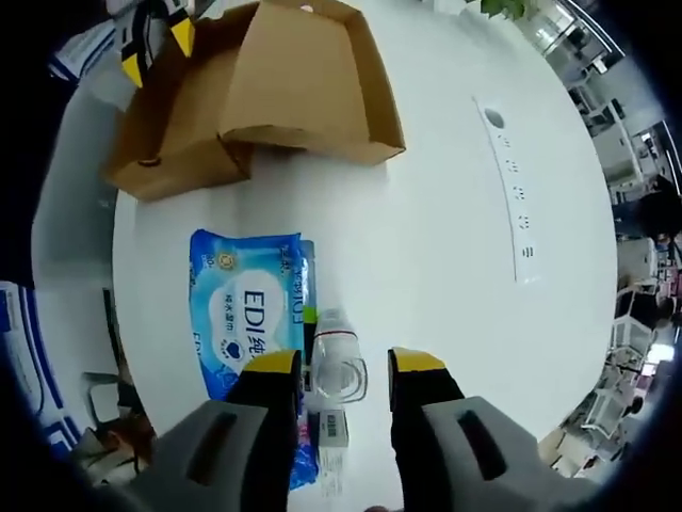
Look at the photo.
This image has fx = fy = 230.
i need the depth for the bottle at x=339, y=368 9.8 centimetres
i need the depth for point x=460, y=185 23.5 centimetres
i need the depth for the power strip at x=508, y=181 24.1 centimetres
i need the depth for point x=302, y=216 22.1 centimetres
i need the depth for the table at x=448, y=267 22.7 centimetres
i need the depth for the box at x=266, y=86 15.5 centimetres
